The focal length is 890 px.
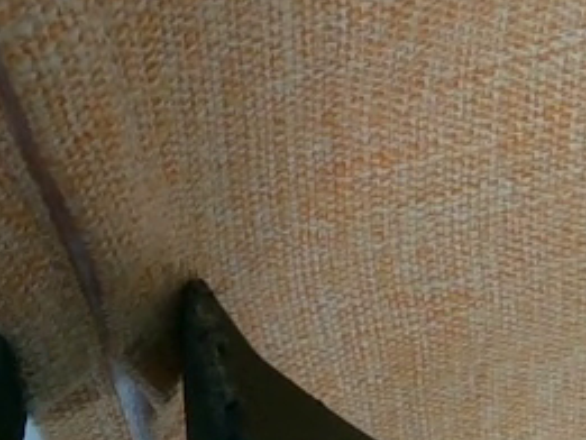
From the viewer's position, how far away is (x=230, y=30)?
12.2 centimetres

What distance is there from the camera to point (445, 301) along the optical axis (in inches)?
6.53

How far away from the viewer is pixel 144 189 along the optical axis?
0.431ft

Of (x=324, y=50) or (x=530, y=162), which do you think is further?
(x=530, y=162)

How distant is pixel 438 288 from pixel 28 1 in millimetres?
90

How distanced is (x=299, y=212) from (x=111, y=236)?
31 millimetres

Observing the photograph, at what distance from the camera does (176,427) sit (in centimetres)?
16.4

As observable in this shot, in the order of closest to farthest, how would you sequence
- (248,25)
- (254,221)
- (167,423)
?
(248,25), (254,221), (167,423)

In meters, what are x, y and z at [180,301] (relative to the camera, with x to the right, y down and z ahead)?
(-0.018, 0.013, 0.138)

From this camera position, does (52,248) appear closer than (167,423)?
Yes

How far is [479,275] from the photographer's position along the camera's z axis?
165 mm

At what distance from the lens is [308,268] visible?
15.2 cm

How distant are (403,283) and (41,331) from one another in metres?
0.063

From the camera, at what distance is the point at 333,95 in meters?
0.133

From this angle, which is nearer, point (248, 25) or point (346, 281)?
point (248, 25)

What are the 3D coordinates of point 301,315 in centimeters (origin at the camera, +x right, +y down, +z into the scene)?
(0.1, 1.7, 15.7)

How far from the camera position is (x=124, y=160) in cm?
12.7

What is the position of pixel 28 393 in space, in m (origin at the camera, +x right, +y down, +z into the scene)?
(-0.044, 0.029, 0.141)

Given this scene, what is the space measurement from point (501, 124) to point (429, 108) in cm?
1.4

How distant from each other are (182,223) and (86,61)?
0.107ft

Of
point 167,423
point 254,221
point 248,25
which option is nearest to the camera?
point 248,25

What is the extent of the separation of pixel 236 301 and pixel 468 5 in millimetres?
60

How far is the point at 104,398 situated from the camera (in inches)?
5.96
